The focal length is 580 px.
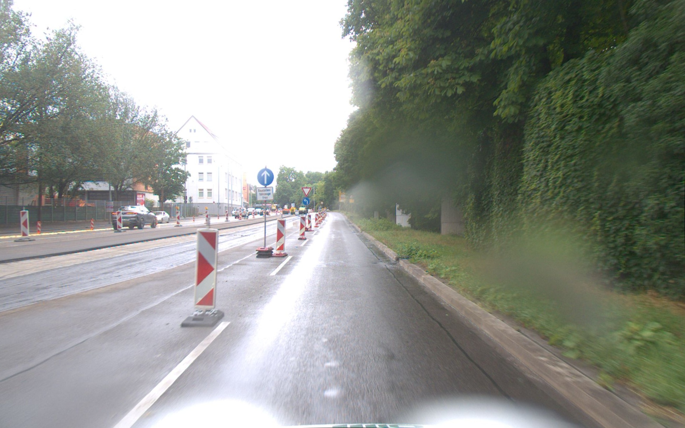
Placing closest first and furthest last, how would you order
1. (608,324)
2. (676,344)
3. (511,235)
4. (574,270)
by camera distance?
(676,344)
(608,324)
(574,270)
(511,235)

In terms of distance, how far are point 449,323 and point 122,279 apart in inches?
339

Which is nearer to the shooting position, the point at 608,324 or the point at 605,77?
the point at 608,324

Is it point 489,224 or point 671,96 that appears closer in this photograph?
point 671,96

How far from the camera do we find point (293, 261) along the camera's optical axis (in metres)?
18.4

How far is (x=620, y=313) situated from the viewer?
273 inches

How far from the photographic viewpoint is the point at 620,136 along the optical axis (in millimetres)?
9852

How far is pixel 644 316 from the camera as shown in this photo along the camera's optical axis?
6.90 m

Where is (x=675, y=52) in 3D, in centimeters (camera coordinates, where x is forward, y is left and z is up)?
(840, -477, 220)

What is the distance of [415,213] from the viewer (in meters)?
44.4

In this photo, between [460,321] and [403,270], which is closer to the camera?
[460,321]

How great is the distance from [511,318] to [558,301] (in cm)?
70

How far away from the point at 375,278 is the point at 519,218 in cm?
444

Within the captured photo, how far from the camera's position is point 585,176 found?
1033 centimetres

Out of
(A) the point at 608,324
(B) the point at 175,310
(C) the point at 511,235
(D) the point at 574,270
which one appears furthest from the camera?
(C) the point at 511,235

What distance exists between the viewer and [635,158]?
9705mm

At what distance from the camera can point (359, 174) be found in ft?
229

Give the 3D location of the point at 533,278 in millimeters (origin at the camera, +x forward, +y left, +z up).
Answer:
(11358, -3662, -1273)

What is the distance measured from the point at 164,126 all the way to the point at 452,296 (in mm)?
68773

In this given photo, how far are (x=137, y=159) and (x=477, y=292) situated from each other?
182 feet

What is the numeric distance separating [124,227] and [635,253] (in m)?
31.7

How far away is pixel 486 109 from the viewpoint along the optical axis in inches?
698

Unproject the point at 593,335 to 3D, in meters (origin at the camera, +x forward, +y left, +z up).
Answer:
(5.88, -2.51, -1.21)
